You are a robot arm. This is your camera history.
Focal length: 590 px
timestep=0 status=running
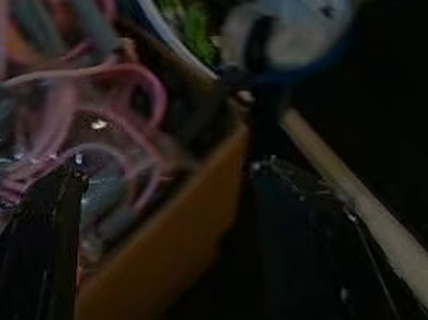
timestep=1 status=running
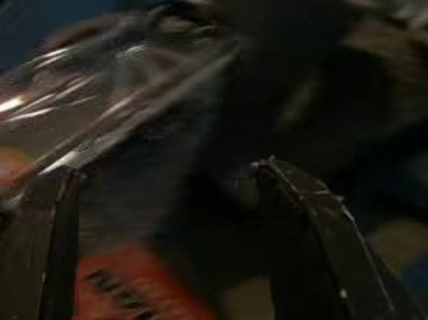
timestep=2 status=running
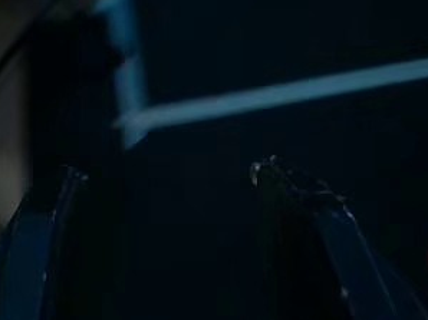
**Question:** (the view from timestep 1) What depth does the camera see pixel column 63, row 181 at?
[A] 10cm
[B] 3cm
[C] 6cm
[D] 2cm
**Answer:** A

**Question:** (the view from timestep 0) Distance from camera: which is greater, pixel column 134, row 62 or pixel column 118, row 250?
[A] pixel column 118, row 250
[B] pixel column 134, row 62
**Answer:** B

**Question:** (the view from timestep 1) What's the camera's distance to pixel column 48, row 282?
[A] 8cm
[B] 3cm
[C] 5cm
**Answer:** A

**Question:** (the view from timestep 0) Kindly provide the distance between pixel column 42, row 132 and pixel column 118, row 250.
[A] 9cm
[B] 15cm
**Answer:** B

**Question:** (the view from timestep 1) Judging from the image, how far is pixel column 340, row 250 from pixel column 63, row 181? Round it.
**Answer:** 5cm.

